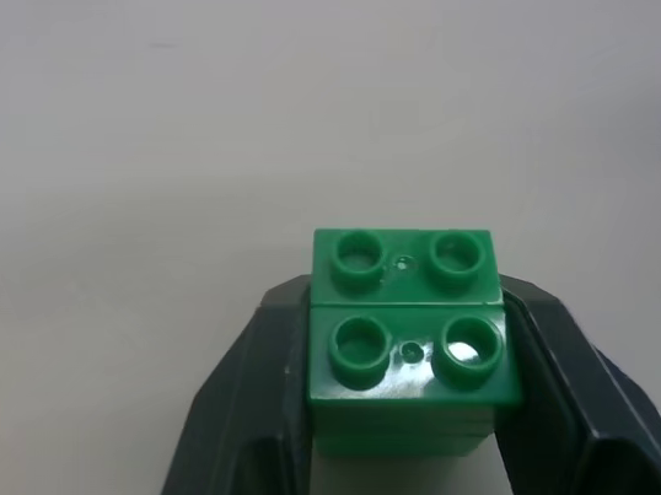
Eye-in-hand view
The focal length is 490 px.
camera to the green cube near (412,345) distance pls
Options: 7 cm | 5 cm | 4 cm

7 cm

Find the distance between pixel (396,261) and the camera.
Options: 14 cm | 8 cm

8 cm

How far is pixel (460,308) from me, looking through this camera?
Options: 33 cm | 12 cm | 20 cm | 8 cm

8 cm

Let me know the depth of pixel (359,382).
Options: 7 cm | 23 cm | 15 cm | 10 cm

7 cm

Depth estimate for pixel (348,334), please.
Options: 2 cm | 7 cm | 1 cm | 4 cm

7 cm

At what distance from the camera does pixel (365,269) appear?
Options: 17 cm | 37 cm | 8 cm | 81 cm

8 cm

